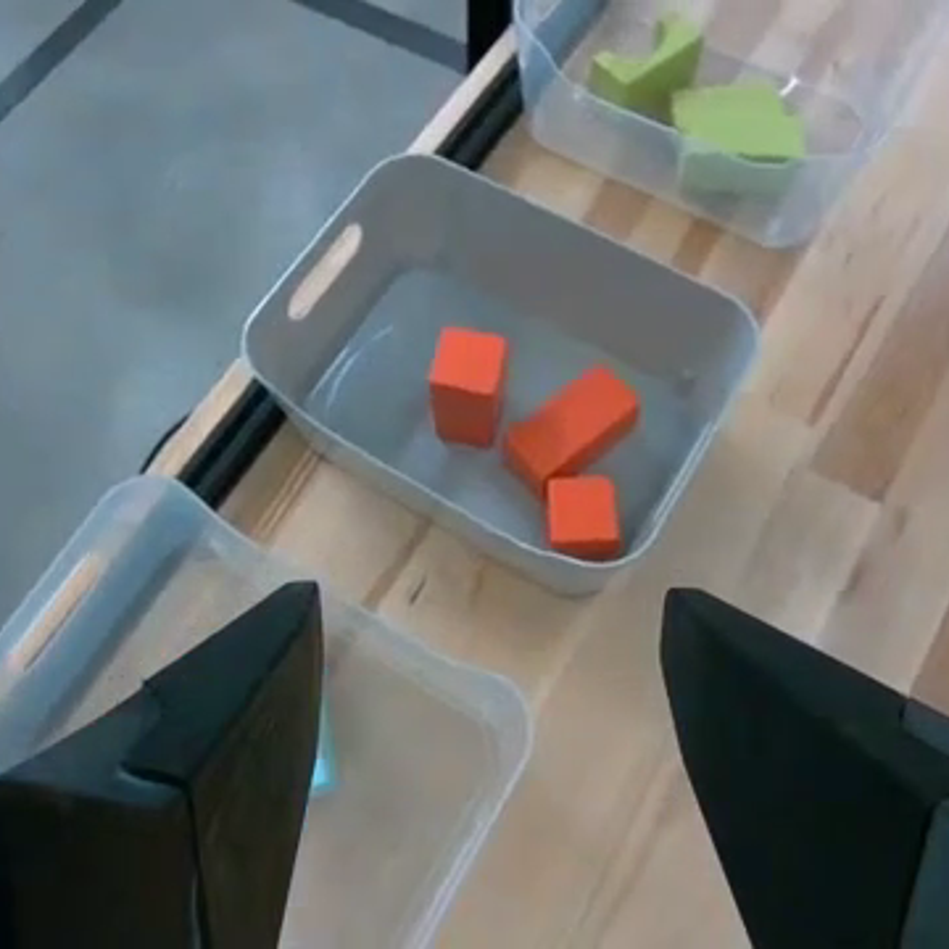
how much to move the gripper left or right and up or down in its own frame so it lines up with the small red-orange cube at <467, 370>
Move 0.001 m right and 0.026 m down.
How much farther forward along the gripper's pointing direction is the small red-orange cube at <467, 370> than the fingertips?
I'd say 0.273 m.
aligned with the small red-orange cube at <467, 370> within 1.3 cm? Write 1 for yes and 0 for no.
0
